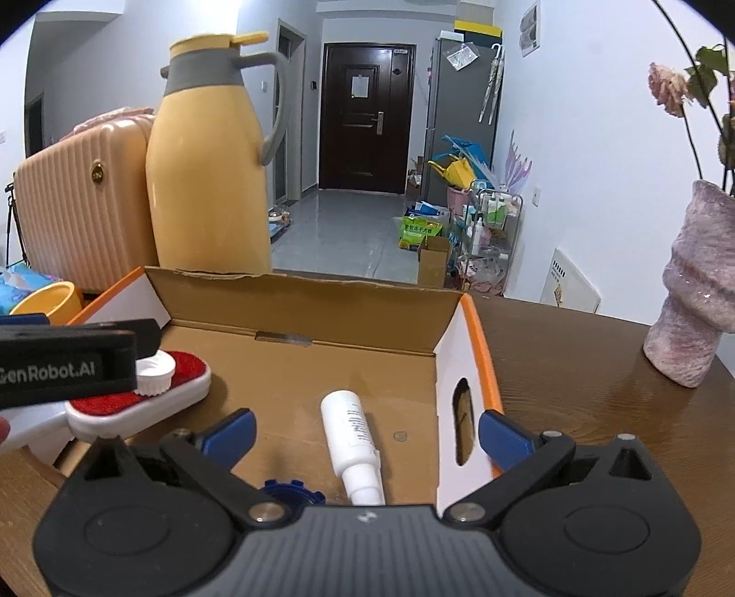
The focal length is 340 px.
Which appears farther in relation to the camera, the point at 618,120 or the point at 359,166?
the point at 359,166

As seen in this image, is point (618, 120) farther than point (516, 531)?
Yes

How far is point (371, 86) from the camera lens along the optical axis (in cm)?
349.7

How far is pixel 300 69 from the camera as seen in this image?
9.743 ft

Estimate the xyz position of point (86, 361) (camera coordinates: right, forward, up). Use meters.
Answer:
(-0.097, 0.087, -0.010)

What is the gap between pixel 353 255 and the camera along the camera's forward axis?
2579 millimetres

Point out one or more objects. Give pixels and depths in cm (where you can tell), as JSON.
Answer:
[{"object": "white bottle", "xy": [354, 441], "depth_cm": 20.0}, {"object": "pink vase", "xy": [694, 294]}, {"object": "wooden table", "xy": [597, 404], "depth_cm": 27.2}, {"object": "blue cap", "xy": [290, 494], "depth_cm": 17.4}]

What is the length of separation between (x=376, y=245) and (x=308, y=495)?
2713 mm

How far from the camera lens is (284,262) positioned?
244.2 cm

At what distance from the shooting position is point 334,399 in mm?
228

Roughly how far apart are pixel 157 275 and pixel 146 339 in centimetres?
21.0

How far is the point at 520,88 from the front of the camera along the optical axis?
5.160ft

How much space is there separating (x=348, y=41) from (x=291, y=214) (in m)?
2.510

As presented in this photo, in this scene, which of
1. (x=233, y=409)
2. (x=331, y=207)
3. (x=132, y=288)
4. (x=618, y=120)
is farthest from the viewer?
(x=331, y=207)

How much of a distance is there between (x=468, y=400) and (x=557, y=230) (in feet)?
4.262

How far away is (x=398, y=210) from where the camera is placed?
3713mm

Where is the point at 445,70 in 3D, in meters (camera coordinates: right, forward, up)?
(0.599, 2.044, 2.048)

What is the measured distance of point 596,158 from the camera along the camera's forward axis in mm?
852
